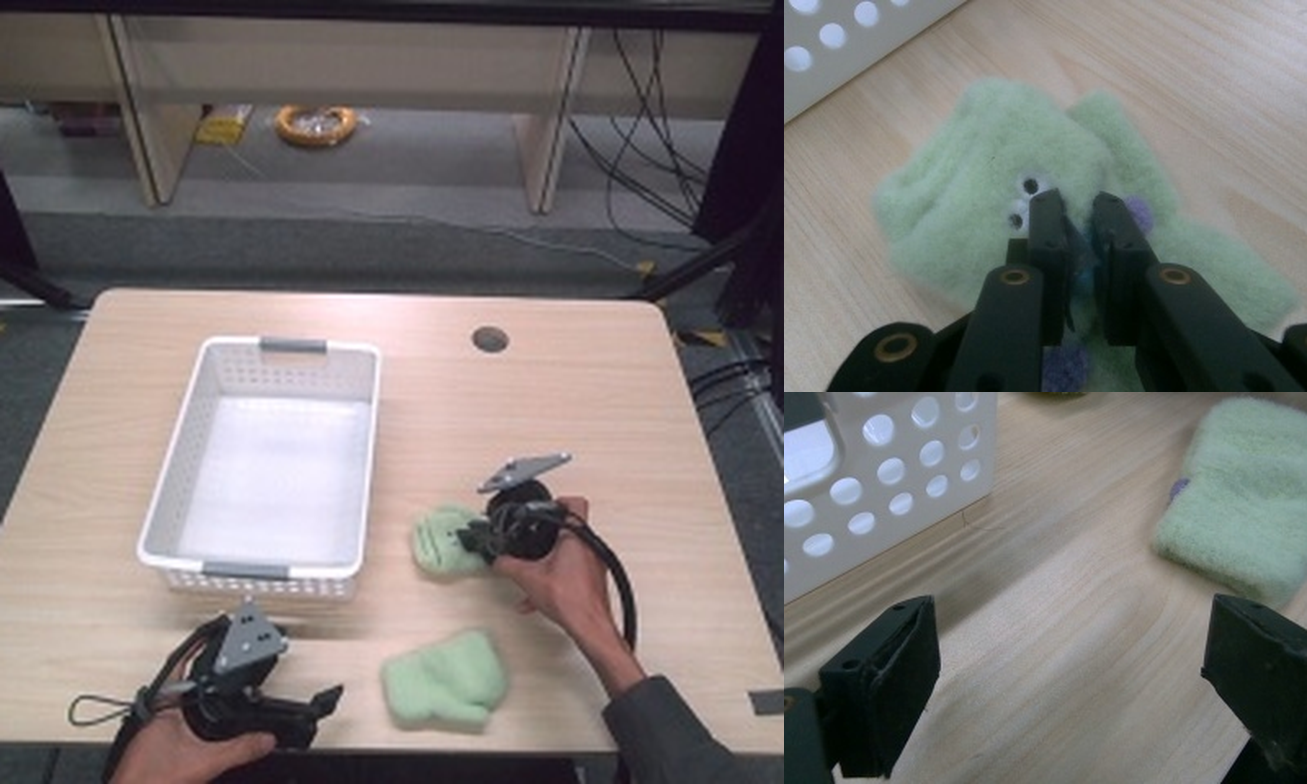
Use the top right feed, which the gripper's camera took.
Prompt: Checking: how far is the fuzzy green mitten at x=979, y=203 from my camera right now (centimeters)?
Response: Approx. 10.8 cm.

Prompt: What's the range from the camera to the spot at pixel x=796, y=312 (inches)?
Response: Approx. 4.6 in.

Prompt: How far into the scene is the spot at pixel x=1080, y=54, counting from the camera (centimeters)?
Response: Approx. 15.3 cm.

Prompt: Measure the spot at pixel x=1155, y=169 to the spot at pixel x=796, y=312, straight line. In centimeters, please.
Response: Approx. 13.4 cm.

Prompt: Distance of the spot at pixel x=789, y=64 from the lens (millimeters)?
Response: Approx. 125 mm.

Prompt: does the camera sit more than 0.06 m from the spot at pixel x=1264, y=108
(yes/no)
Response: Yes.

